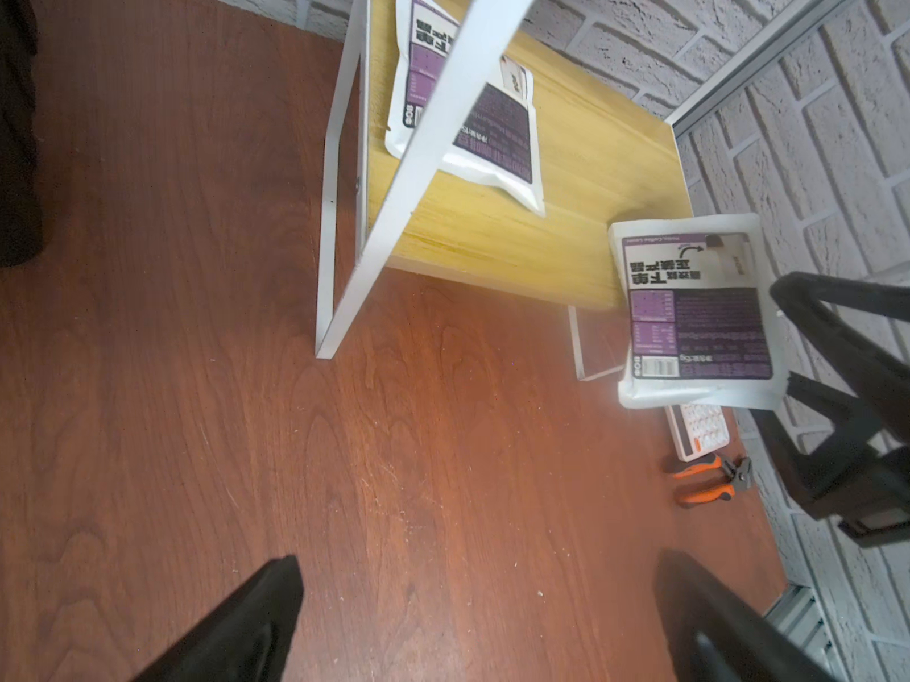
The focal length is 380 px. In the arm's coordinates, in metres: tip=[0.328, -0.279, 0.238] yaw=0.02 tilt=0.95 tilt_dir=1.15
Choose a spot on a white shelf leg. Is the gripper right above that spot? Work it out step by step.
White shelf leg: pixel (468, 79)
Going straight down, the gripper lands at: (325, 525)
Gap right in the picture ≈ -0.023 m (as if seen from straight overhead; perspective puts the point's pixel right of the landing spot)
Gap up in the picture ≈ 0.106 m
Picture right, in the arm's axes = (cos(yaw), sin(yaw)) = (cos(0.02), sin(0.02)) = (1.000, 0.020)
Picture up, in the arm's axes = (-sin(yaw), cos(yaw)) = (-0.020, 1.000)
Move = gap right × picture right + gap up × picture up = -0.023 × (1.000, 0.020) + 0.106 × (-0.020, 1.000) = (-0.025, 0.106) m
Target = tip + move = (0.328, -0.279) + (-0.025, 0.106) = (0.303, -0.173) m
Length of the move = √((-0.025)² + 0.106²) = 0.109 m
Lined up (within 0.02 m)? 0.109 ≥ 0.02, so no
